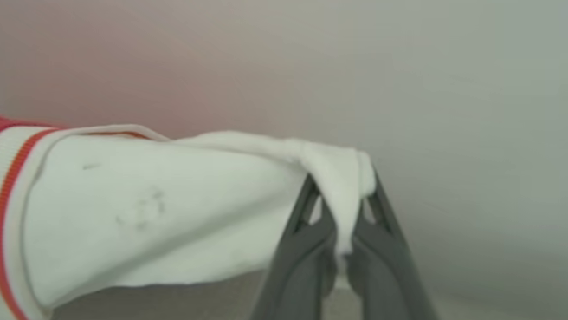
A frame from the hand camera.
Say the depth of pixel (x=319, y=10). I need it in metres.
0.261 m.
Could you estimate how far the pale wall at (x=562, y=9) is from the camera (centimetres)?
21.7 cm.
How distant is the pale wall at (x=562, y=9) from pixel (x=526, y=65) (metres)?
0.039 m.
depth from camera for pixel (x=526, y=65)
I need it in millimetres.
246 mm.
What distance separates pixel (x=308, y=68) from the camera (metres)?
0.295 m.
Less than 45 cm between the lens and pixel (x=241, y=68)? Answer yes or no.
Yes.
